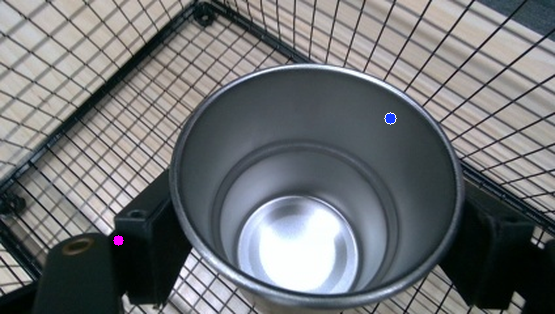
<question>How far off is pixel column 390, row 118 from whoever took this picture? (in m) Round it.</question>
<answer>Roughly 0.09 metres</answer>
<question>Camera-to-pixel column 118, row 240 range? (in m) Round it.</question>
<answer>Roughly 0.06 metres</answer>
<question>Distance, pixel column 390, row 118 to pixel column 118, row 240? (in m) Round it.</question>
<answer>Roughly 0.08 metres</answer>
